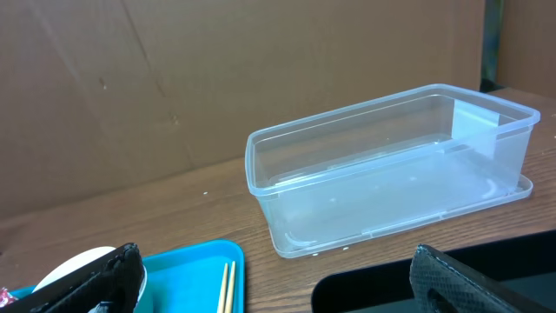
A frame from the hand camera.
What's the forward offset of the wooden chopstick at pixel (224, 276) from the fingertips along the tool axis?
6.7 inches
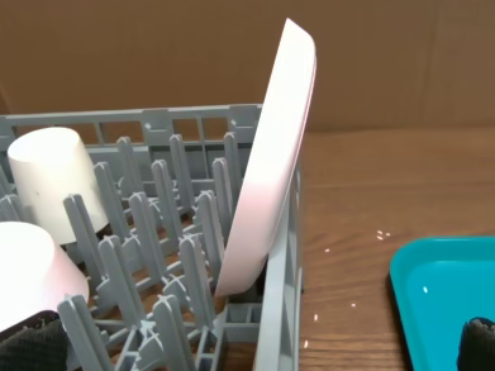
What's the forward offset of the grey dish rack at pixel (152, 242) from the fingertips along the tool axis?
7.8 inches
